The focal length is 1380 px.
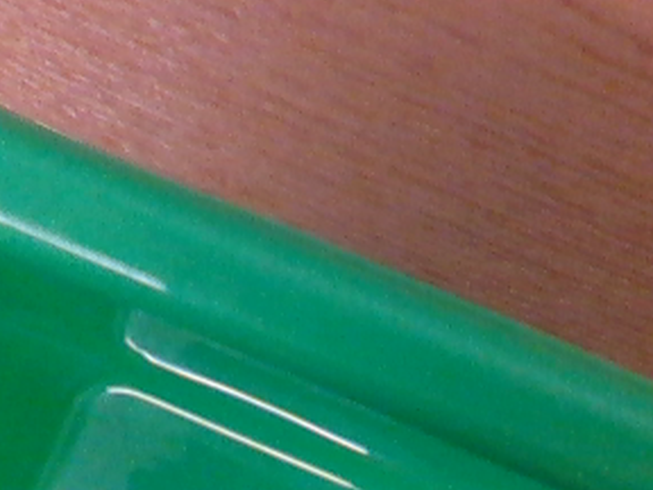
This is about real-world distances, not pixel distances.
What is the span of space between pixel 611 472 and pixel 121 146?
6.05 inches

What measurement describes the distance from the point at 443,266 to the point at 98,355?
2.62 inches

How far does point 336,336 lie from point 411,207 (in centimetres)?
13.2

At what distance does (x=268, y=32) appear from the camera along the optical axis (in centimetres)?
26.3

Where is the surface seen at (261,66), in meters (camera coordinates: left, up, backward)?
(0.012, 0.034, -0.263)

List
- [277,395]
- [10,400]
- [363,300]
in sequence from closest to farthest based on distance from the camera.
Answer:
[363,300] → [10,400] → [277,395]

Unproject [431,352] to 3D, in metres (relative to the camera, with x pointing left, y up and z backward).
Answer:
(-0.010, -0.010, -0.131)

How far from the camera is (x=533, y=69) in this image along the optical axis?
262mm

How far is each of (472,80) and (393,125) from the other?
0.056 feet

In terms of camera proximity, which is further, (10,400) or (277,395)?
(277,395)

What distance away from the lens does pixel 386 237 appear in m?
0.26

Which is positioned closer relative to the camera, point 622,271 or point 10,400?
point 10,400

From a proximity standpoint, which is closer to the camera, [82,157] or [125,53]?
[82,157]

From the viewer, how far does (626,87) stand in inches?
10.28

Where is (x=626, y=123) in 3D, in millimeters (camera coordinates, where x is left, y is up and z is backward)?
(-56, 23, -261)

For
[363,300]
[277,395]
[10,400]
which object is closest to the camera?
[363,300]

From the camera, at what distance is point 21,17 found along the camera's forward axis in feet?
0.87

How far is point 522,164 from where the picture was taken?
26.1 cm

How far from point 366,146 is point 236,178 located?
0.03 meters

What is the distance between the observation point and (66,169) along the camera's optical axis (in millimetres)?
133

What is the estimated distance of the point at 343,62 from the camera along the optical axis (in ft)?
0.86

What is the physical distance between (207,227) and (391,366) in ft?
0.07

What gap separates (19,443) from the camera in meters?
0.24
